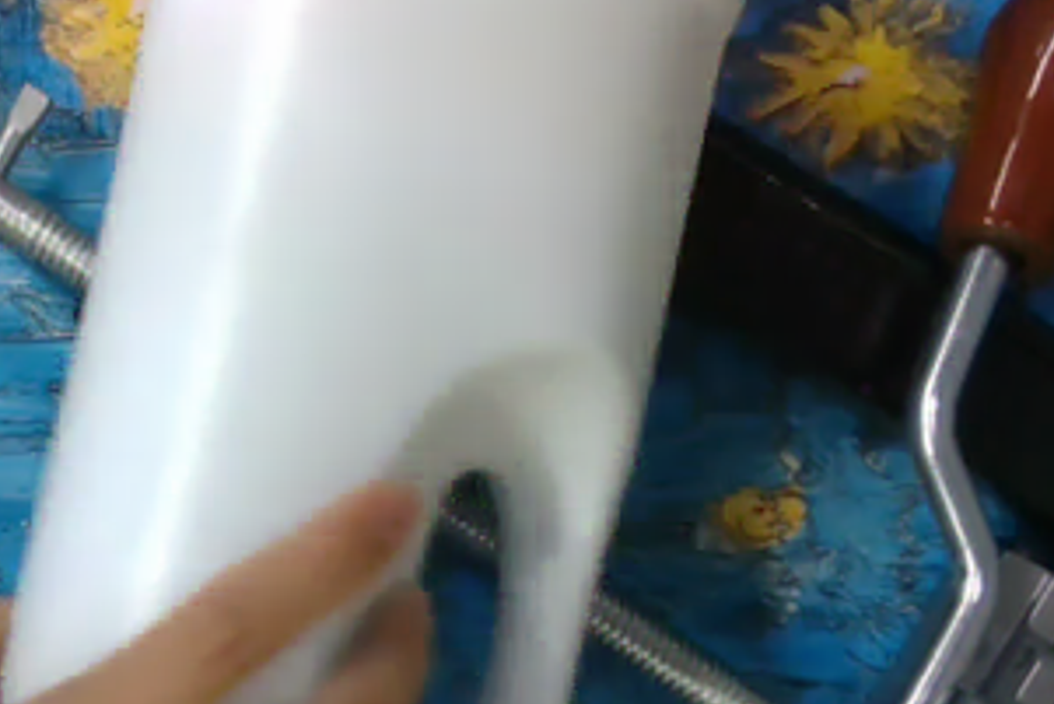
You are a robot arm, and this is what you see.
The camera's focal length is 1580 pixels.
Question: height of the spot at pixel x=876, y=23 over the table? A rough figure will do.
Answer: 0 inches

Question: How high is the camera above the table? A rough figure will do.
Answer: 16 inches

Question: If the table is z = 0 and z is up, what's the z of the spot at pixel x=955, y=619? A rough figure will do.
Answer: 2 inches

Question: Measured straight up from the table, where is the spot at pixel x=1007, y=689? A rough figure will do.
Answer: 2 inches

